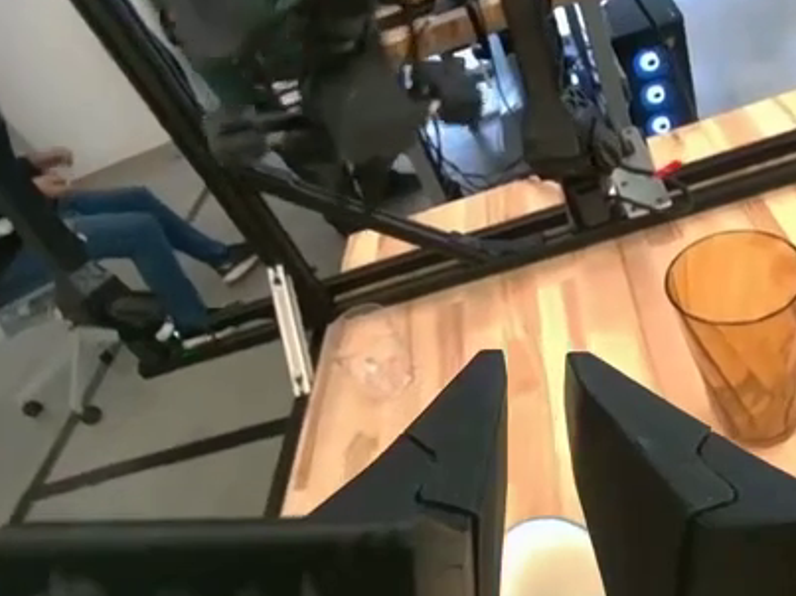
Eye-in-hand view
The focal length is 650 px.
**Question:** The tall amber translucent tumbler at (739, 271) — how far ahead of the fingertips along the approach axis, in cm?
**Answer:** 33.9

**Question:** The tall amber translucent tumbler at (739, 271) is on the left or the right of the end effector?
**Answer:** right

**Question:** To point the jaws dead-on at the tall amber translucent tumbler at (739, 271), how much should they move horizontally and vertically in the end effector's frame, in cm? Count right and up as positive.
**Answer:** [17.0, -11.0]

